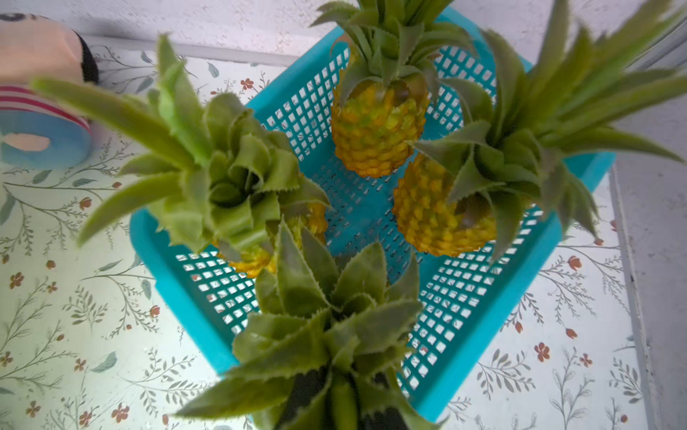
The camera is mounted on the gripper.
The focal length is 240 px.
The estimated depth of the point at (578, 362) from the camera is 10.2 in.
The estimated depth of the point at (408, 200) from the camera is 8.6 in.
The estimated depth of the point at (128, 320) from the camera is 10.8 in.
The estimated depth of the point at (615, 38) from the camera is 3.5 in.
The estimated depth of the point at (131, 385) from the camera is 10.1 in.
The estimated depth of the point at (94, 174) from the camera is 12.5 in.
